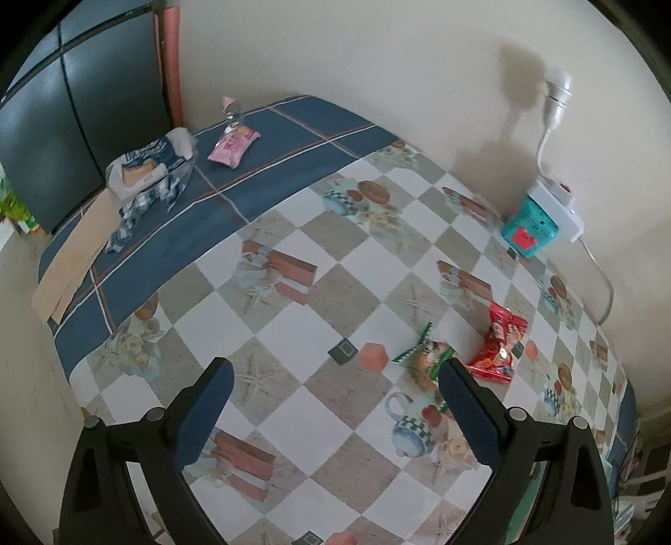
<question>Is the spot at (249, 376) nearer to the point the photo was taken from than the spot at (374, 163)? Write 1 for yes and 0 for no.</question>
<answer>1</answer>
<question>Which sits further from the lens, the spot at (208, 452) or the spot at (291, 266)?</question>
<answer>the spot at (291, 266)</answer>
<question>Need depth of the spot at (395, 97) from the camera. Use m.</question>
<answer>about 0.395m</answer>
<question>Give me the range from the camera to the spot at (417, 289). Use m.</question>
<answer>about 0.291m</answer>
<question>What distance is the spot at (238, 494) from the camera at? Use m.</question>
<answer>about 0.163m</answer>
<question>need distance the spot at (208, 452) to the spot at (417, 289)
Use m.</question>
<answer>about 0.281m</answer>
